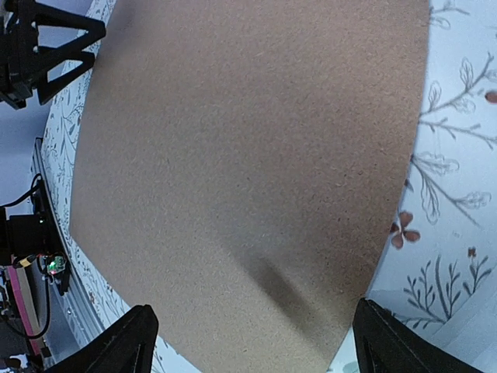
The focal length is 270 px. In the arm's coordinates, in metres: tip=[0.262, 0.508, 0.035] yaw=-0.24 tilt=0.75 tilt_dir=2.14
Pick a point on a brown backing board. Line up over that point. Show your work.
Brown backing board: pixel (249, 126)
Spot straight below the gripper: (283, 300)
Error right in the image ≈ -0.015 m
Error up in the image ≈ 0.082 m
Image right, in the arm's axes = (cos(yaw), sin(yaw)) = (cos(-0.24), sin(-0.24)) = (0.971, -0.238)
Image up, in the arm's axes = (-sin(yaw), cos(yaw)) = (0.238, 0.971)
Move = error right · image right + error up · image up = -0.015 · (0.971, -0.238) + 0.082 · (0.238, 0.971) = (0.005, 0.083) m
New position = tip + move = (0.262, 0.508) + (0.005, 0.083) = (0.267, 0.591) m
Length of the move = √(0.005² + 0.083²) = 0.083 m
Lined up already (within 0.02 m)? 0.083 ≥ 0.02, so no
